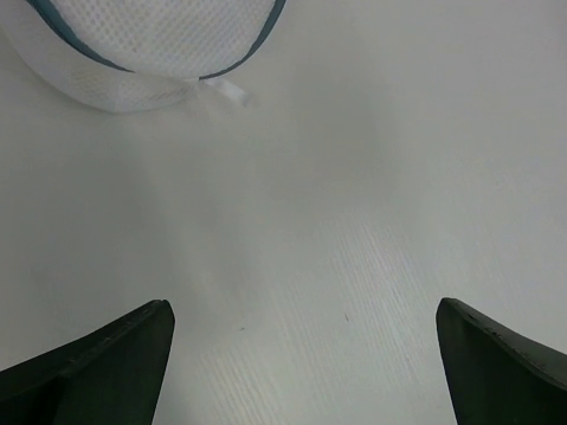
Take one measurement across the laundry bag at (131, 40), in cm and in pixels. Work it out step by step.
Physical size ≈ 16.0 cm
Opposite edges: (10, 40), (264, 40)
Size in the image = 264 − 10 = 254 px
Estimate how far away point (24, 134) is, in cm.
32.6
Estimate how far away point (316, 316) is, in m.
0.378
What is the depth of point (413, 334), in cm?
39.9
